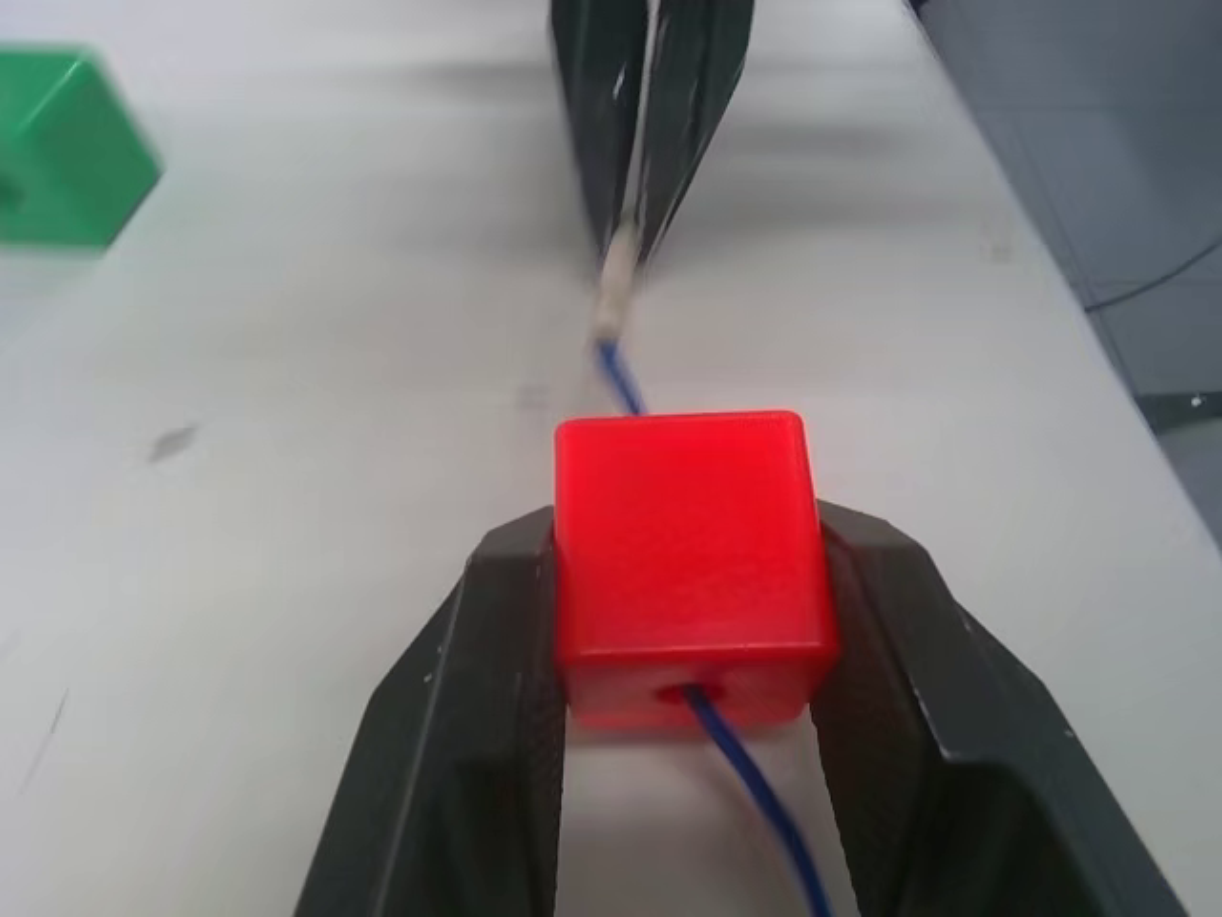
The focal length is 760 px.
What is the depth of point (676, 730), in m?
0.10
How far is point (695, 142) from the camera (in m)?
0.13
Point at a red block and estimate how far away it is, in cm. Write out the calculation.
Position in the image: (692, 560)
Edge pixels: (559, 575), (826, 566)
Span in pixels = √((826 − 559)² + (575 − 566)²) = 267 px
Real span ≈ 2.8 cm
Distance = focal length × real span / span in pixels = 760 × 2.8 / 267 = 8.0 cm
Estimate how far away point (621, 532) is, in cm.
8.2
